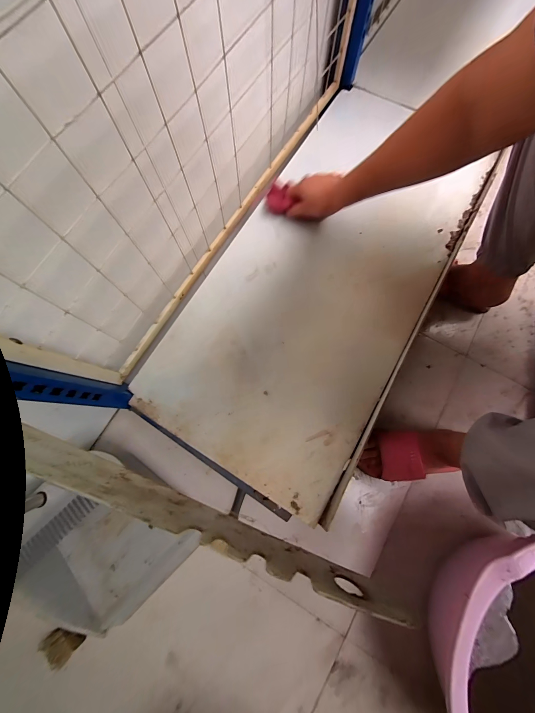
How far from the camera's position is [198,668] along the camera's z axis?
0.498 metres

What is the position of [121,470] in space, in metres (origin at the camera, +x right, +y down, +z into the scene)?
(-0.067, 0.052, 0.121)

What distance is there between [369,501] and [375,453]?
3.93 inches

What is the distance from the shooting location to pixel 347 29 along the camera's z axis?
552mm

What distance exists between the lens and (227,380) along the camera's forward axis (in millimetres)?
468

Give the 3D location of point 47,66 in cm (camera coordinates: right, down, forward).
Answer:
(-18.0, -23.7, 21.6)

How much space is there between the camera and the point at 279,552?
9.7 centimetres

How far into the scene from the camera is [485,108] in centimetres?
25.0

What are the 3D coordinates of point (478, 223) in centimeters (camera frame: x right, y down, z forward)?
(52.3, -33.0, 65.6)

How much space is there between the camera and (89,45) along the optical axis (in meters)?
0.236

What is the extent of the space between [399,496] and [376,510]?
5.7 centimetres

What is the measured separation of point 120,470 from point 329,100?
2.845 feet

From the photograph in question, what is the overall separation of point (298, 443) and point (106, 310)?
1.171ft

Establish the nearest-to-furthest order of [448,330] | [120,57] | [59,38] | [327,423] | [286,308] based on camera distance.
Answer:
[59,38] < [120,57] < [327,423] < [286,308] < [448,330]

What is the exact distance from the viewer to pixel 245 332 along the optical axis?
0.496 metres

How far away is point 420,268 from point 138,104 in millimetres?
511

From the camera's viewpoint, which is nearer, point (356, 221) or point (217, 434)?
point (217, 434)

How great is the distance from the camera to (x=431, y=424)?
54.8 centimetres

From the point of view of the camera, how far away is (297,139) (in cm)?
59.9

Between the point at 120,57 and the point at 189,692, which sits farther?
the point at 189,692

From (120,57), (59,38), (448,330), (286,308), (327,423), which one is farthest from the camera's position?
(448,330)

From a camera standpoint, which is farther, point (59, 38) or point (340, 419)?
point (340, 419)
